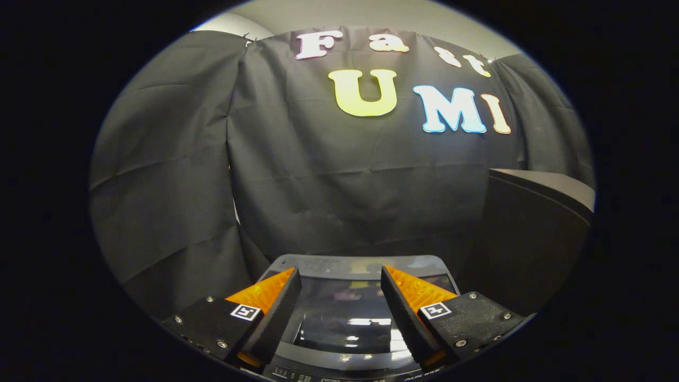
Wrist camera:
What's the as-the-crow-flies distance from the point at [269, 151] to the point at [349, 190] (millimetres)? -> 391
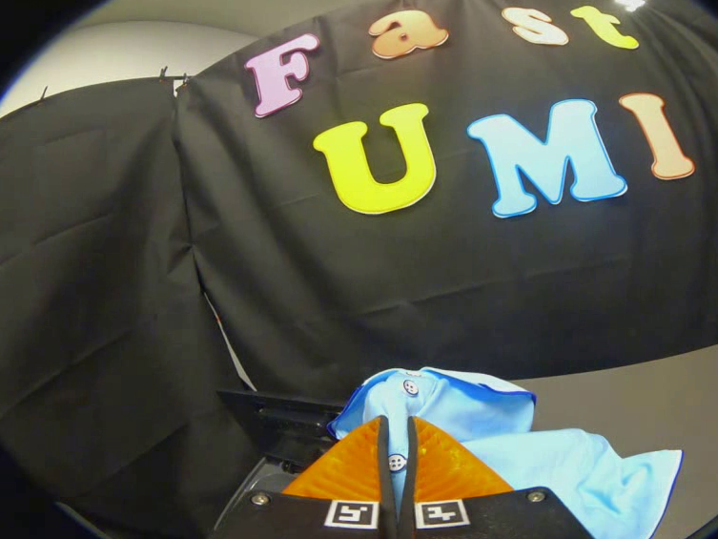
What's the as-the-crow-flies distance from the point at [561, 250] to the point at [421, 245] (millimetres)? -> 368
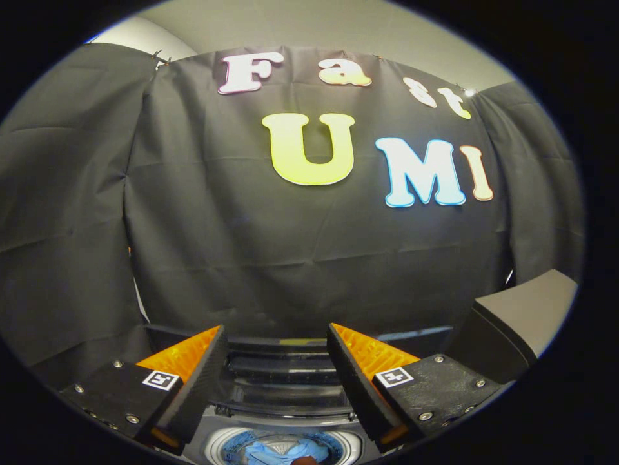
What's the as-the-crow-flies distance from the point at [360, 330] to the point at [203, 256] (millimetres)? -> 660
